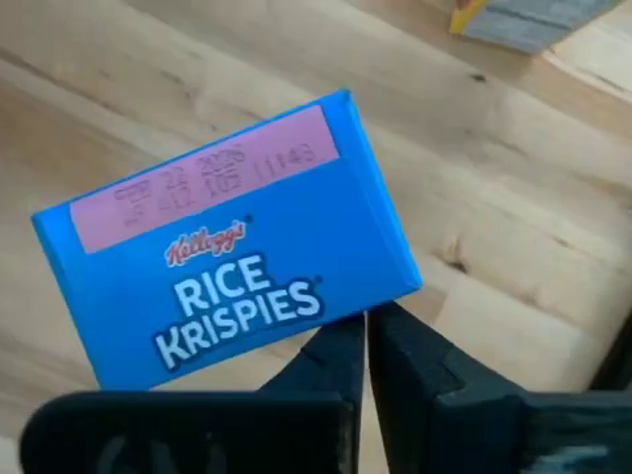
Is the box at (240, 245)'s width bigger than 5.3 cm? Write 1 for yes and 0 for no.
0
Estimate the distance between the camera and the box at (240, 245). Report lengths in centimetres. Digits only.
8.6
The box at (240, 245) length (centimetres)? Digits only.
6.9
